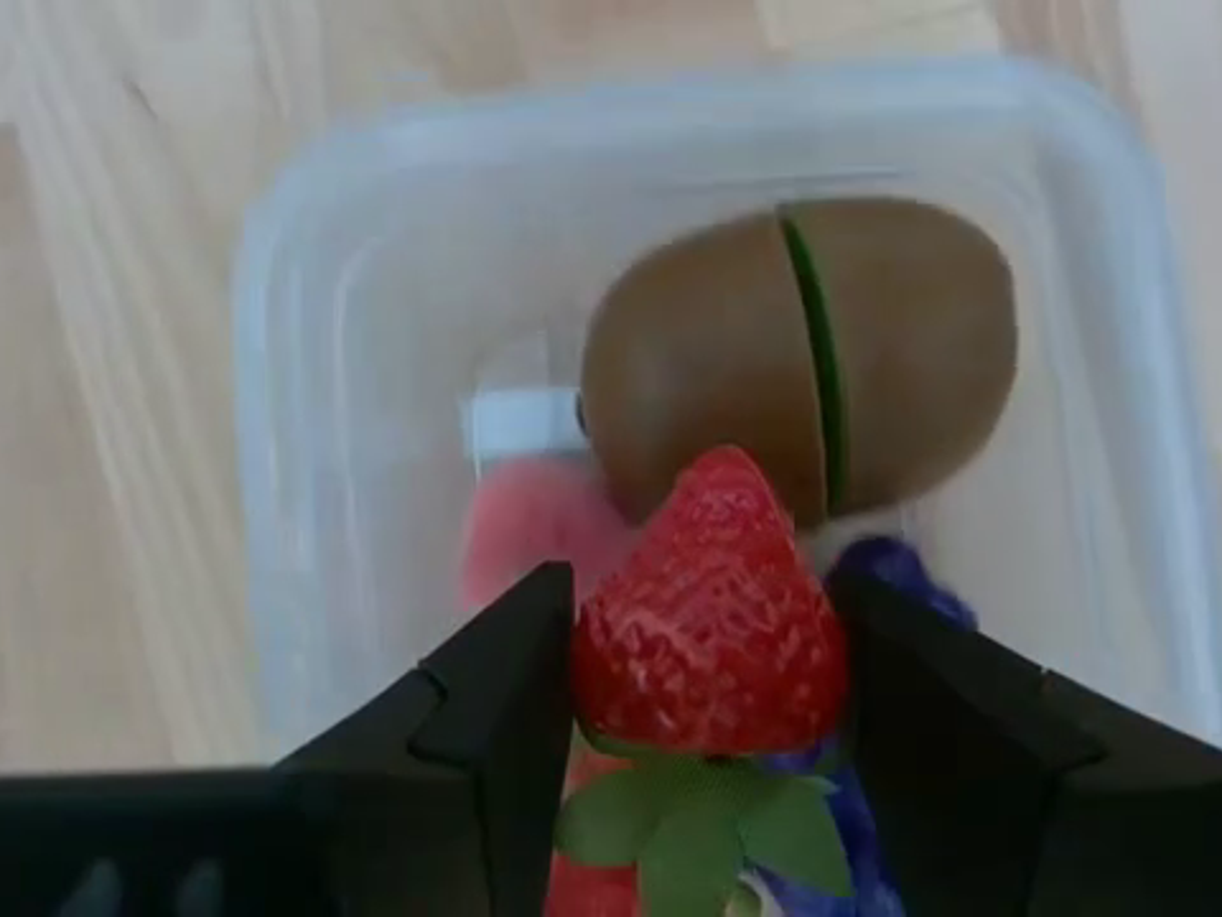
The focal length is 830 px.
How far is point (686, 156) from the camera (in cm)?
15.6
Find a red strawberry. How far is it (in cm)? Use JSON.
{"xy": [709, 653], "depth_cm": 8.4}
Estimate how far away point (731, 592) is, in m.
0.088
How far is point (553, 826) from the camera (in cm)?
8.6
